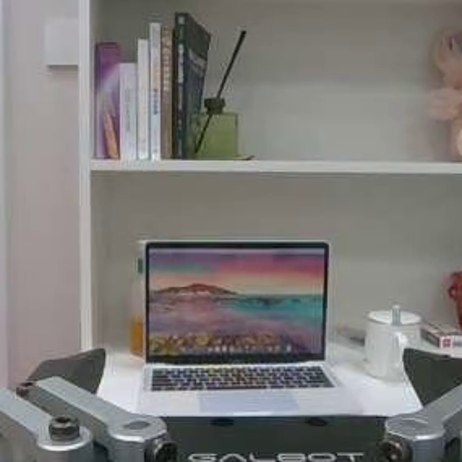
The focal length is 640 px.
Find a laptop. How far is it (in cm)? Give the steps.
Position in the image: (237, 310)
Edges: (145, 329), (325, 329)
Apparent size = 325 − 145 = 180 px
Real size ≈ 29.6 cm
Distance = focal length × real size / apparent size = 640 × 29.6 / 180 = 105.2 cm
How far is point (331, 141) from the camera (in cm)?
132.7
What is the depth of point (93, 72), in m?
1.069
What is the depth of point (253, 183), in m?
1.325
